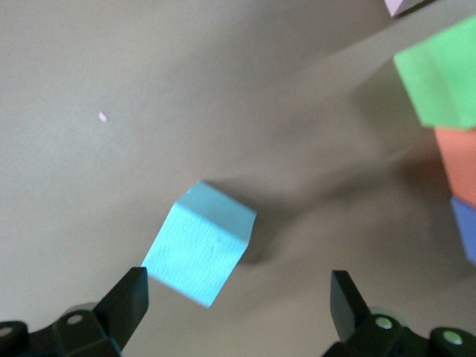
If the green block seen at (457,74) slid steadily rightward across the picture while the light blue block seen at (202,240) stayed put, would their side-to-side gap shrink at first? No.
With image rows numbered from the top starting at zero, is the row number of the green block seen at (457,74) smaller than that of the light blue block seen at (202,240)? Yes.
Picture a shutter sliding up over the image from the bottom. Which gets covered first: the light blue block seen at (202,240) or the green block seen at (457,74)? The light blue block.
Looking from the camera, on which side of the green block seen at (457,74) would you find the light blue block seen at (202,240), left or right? Left.
